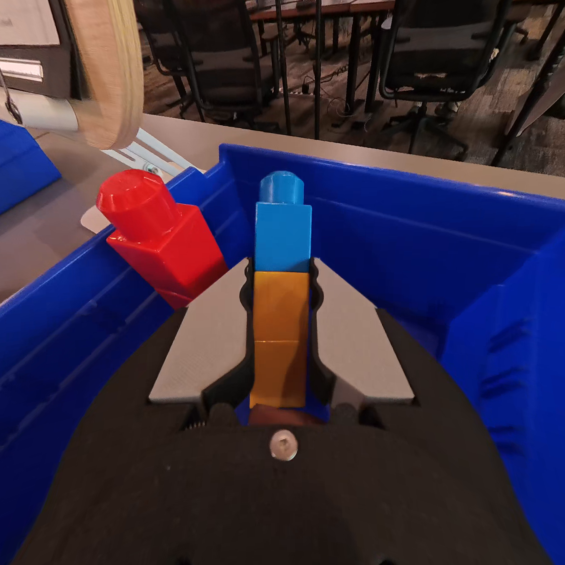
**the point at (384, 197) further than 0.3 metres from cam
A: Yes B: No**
B

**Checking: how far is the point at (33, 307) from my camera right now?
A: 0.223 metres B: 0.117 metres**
B

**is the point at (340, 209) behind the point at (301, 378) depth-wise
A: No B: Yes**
B

